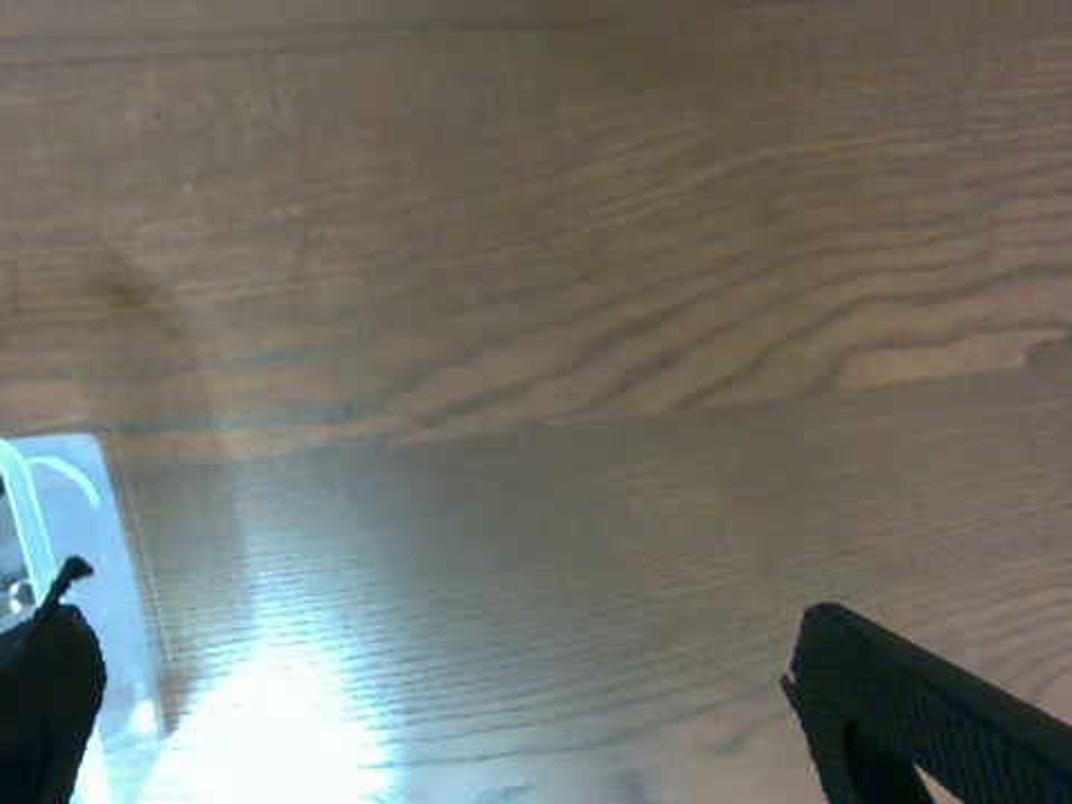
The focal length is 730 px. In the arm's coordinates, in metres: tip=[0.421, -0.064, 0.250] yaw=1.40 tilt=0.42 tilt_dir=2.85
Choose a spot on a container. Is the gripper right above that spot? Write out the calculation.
Container: pixel (56, 523)
Going straight down, the gripper lands at: (415, 464)
Gap right in the picture ≈ -0.174 m
Gap up in the picture ≈ -0.029 m
Picture right, in the arm's axes = (cos(yaw), sin(yaw)) = (cos(1.40), sin(1.40)) = (0.170, 0.985)
Picture up, in the arm's axes = (-sin(yaw), cos(yaw)) = (-0.985, 0.170)
Move = gap right * picture right + gap up * picture up = -0.174 * (0.170, 0.985) + (-0.029) * (-0.985, 0.170) = (-0.001, -0.176) m
Goal = tip + move = (0.421, -0.064) + (-0.001, -0.176) = (0.420, -0.240) m
Distance to move = sqrt((-0.001)^2 + (-0.176)^2) = 0.176 m
Lined up (within 0.02 m)? 0.176 >= 0.02, so no
